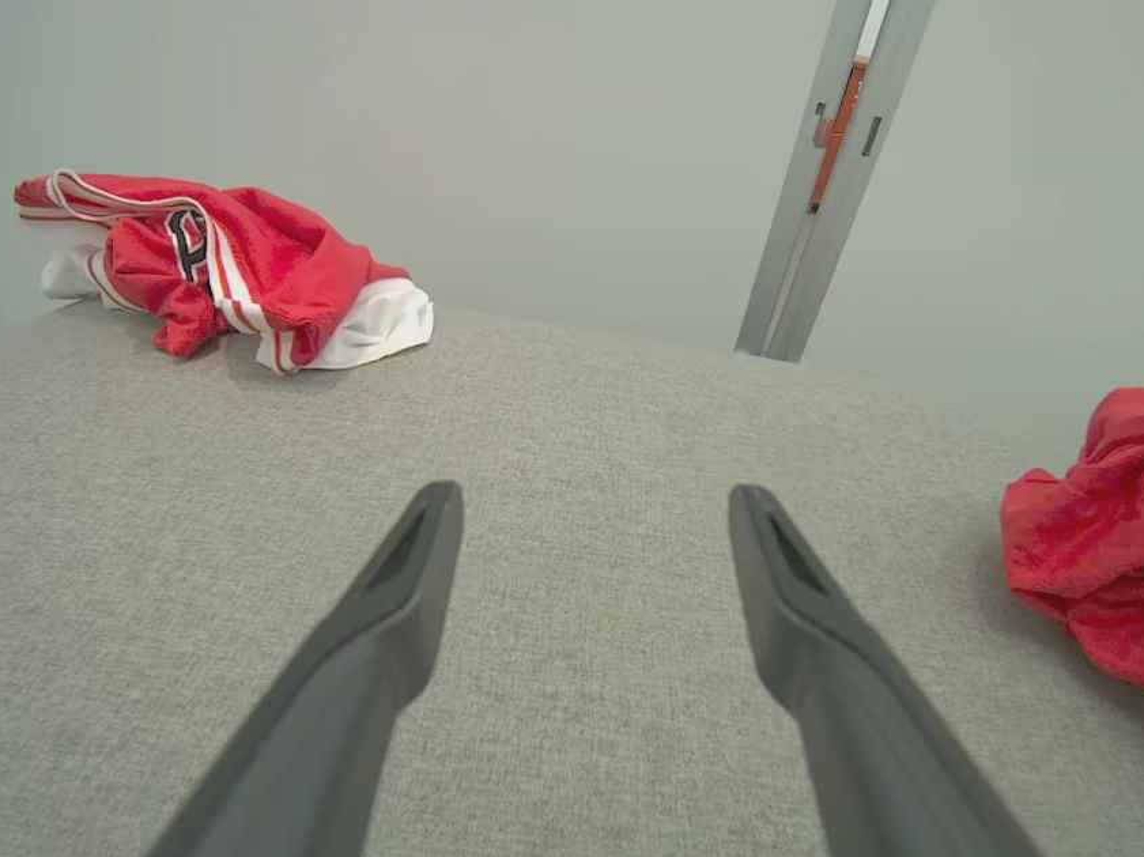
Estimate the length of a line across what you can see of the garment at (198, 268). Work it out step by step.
Actual size ≈ 20.2 cm
Edges: (72, 248), (432, 307)
Size in pixels = √((432 - 72)² + (307 - 248)²) = 365 px
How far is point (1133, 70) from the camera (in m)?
0.576
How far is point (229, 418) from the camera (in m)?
0.299
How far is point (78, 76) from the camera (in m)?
0.642
